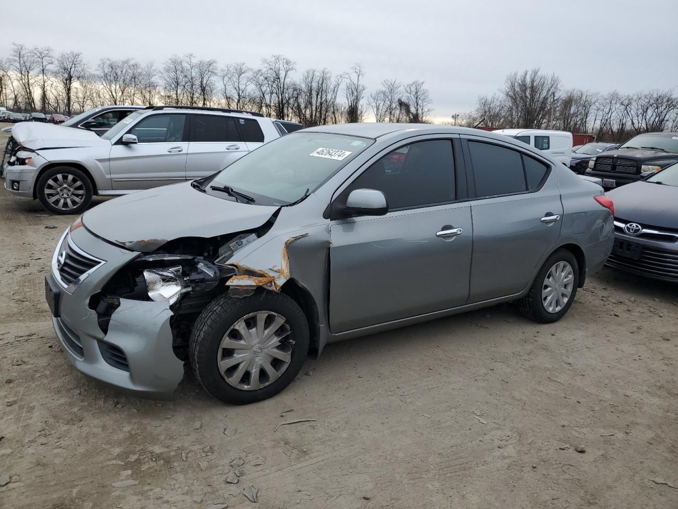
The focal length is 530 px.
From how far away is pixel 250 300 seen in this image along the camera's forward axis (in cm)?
314

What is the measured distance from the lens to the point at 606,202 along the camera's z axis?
16.6 ft

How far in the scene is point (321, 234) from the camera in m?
3.41

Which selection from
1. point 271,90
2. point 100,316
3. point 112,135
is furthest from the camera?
point 271,90

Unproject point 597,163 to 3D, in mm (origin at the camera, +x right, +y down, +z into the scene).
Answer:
(6625, -2344, 13688)

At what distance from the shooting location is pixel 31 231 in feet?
24.2

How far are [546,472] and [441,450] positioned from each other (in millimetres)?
565

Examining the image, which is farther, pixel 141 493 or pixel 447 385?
pixel 447 385

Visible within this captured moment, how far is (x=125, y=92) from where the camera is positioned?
5178 cm

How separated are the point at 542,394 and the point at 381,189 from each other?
181 cm

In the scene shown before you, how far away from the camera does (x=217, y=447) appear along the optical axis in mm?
2953

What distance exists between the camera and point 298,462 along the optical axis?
2875 mm

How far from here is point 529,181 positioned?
4594 millimetres

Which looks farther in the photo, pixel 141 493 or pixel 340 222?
pixel 340 222

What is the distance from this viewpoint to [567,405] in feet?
11.7

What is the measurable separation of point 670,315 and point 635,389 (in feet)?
6.77

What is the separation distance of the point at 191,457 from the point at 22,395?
126cm

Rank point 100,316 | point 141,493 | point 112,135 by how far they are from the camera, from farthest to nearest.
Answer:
point 112,135
point 100,316
point 141,493

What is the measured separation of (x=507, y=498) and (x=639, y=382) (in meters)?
1.92

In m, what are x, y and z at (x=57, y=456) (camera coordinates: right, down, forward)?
(-1.47, 1.05, 2.78)

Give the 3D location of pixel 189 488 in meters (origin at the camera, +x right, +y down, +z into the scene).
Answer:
(-0.73, 1.15, 2.62)

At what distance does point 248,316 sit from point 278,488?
97cm

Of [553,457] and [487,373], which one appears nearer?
[553,457]
